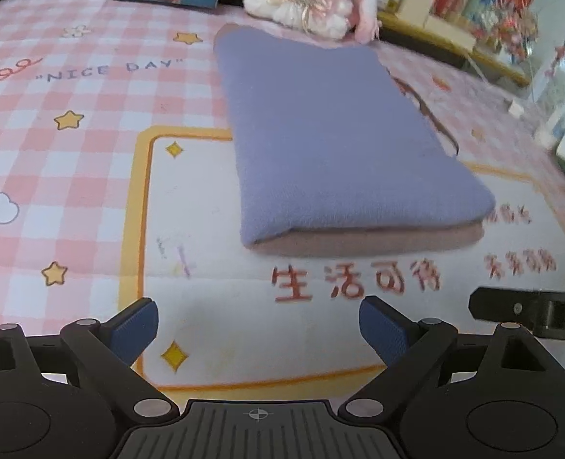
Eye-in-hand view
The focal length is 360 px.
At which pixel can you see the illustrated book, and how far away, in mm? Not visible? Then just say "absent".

absent

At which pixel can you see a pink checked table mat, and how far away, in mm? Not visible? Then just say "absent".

column 17, row 133, 224 mm

